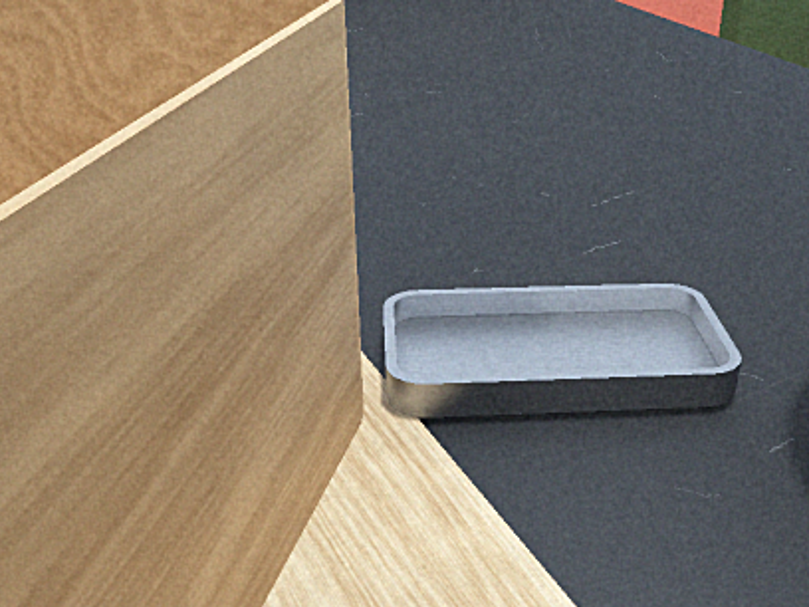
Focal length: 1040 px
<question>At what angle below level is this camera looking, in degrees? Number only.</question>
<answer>27</answer>
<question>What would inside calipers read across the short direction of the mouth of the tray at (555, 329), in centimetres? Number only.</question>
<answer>5.2</answer>
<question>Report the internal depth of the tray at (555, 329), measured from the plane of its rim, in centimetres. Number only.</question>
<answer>0.8</answer>
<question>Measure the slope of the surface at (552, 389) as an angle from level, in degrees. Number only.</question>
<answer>88</answer>
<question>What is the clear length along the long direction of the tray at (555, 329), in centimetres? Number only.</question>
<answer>9.7</answer>
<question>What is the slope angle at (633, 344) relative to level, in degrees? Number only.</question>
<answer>0</answer>
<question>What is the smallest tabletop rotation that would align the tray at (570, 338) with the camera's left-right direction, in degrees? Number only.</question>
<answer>2</answer>
